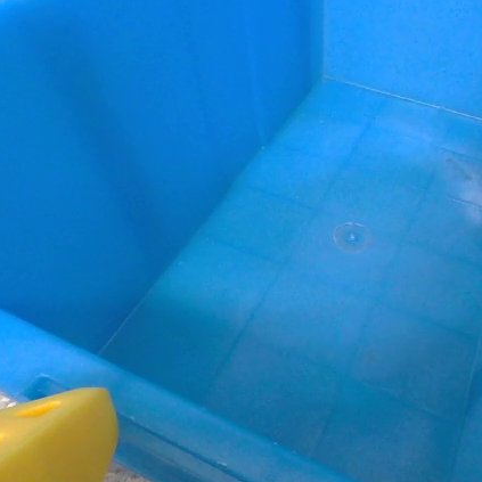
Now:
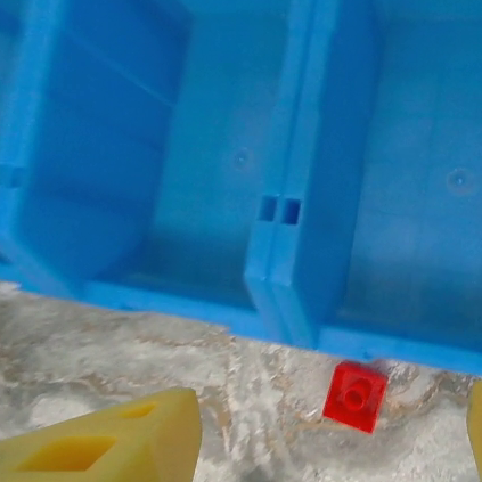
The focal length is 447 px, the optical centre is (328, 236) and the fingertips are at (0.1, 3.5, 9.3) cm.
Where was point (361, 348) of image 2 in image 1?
[40, 371]
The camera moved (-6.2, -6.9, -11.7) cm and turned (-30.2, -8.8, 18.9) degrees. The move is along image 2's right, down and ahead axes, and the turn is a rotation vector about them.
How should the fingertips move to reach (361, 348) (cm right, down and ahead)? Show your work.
Same point in image 1: (40, 371)
Lens distortion: small
Corrected for the turn = (40, 371) rotated by (30.2, 8.8, -18.9) degrees = (156, 198)
Disparity in x = 156 - 361 = -205 px
Pixels from centre = 156 - 328 = -172 px
Depth = (focal length × move right - pixels from centre × move ahead) / disparity = (447 × (-6.2) - (-172) × (-11.7)) / (-205) = (-2771.4 - 2012.4) / (-205) = -4783.8 / (-205) = 23.3 cm
Right of the camera = (x - centre x) × depth / focal length = (361 - 328) × 23.3 / 447 = 1.7 cm
Down from the camera = (y - centre y) × depth / focal length = (348 - 236) × 23.3 / 447 = 5.8 cm
Offset = (right, down, depth) - fingertips = (1.7, 5.8, 23.3) - (0.1, 3.5, 9.3) = (1.6, 2.3, 14.0) cm
Between the fingers? no
